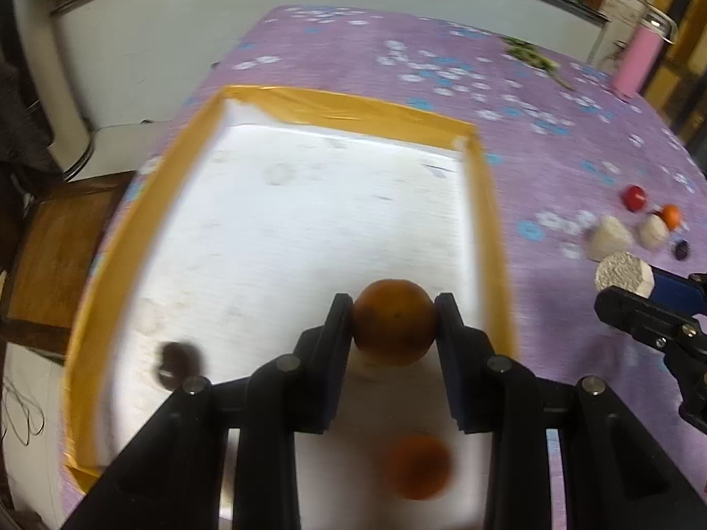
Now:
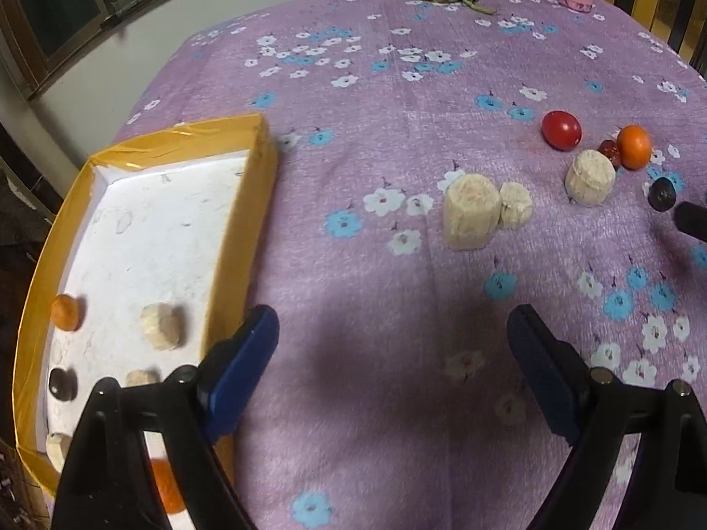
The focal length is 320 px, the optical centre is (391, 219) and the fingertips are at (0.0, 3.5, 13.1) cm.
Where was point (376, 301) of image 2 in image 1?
[564, 286]
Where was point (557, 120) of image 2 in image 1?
[634, 191]
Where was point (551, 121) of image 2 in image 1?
[631, 191]
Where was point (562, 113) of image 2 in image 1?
[638, 188]
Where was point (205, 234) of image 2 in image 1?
[411, 213]
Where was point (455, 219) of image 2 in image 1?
[609, 242]
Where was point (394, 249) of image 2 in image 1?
[566, 254]
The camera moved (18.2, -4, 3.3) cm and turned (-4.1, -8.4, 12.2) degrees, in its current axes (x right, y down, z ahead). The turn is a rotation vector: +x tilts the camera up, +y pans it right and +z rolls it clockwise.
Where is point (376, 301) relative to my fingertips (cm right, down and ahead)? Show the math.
Match in image 1: (564, 286)
Lens distortion: too large to triangulate
Depth ≈ 16.9 cm
Right of the camera = (x − centre x) × depth ÷ focal length = (376 − 391) × 16.9 ÷ 320 = -0.8 cm
Down from the camera = (y − centre y) × depth ÷ focal length = (301 − 219) × 16.9 ÷ 320 = 4.3 cm
From the fingertips = (right, down, depth) − fingertips = (-0.8, 4.3, 16.9) − (0.0, 3.5, 13.1) = (-0.8, 0.8, 3.8) cm
Is that point where the fingertips would close? no
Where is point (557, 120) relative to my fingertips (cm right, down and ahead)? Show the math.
Match in image 1: (634, 191)
Lens distortion: too large to triangulate
Depth ≈ 20.3 cm
Right of the camera ≈ 12.1 cm
Down from the camera ≈ -7.3 cm
From the fingertips = (right, down, depth) − fingertips = (12.1, -7.3, 20.3) − (0.0, 3.5, 13.1) = (12.1, -10.8, 7.2) cm
Is that point where the fingertips would close? no
